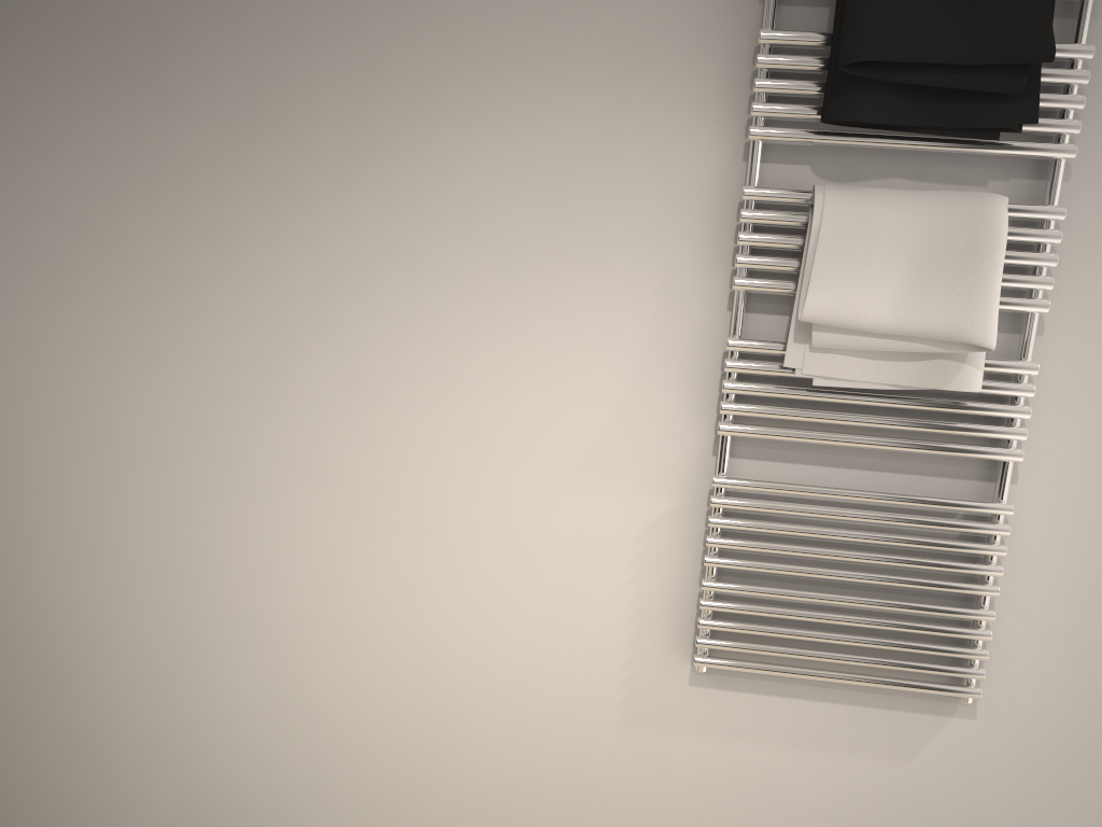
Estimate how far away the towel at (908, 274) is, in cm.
143.8
